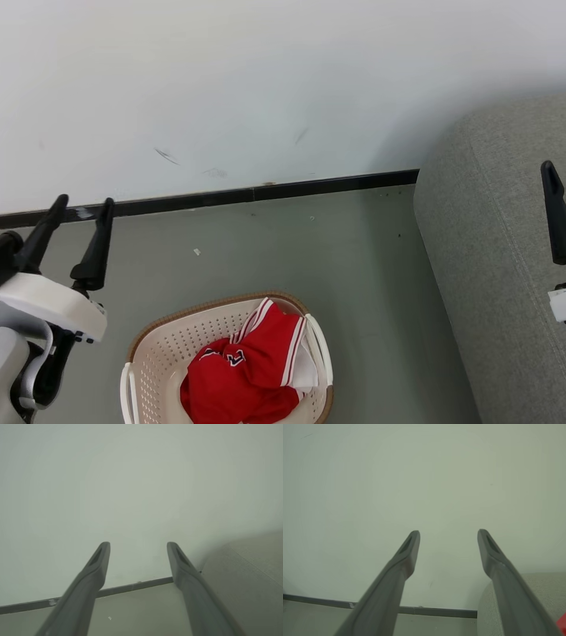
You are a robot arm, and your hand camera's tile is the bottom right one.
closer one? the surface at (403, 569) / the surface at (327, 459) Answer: The surface at (403, 569)
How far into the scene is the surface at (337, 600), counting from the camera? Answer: 83.3 cm
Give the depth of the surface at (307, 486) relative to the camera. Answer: 61.6 cm
